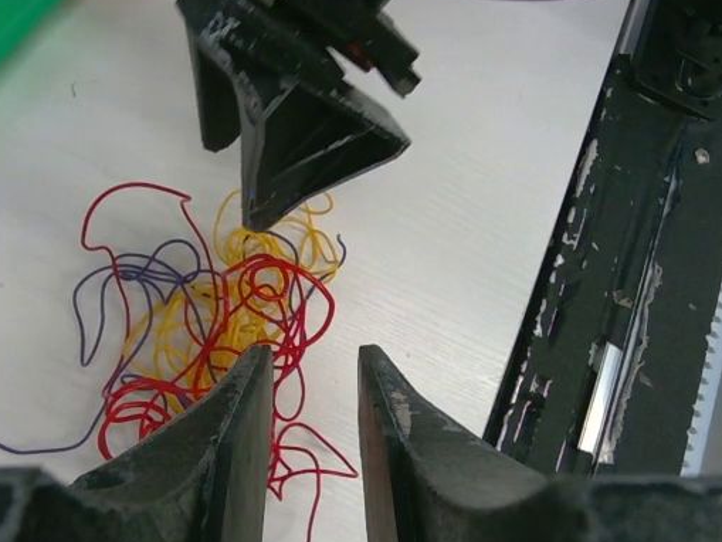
[INFO] viewer distance to point (481, 185): 40.3 centimeters
[INFO] point (17, 58) distance to camera: 35.3 centimeters
[INFO] depth order point (704, 470) vs point (224, 407) - farther: point (704, 470)
[INFO] point (505, 422) camera distance: 36.6 centimeters
[INFO] d(point (505, 422), point (712, 136)): 26.4 centimeters
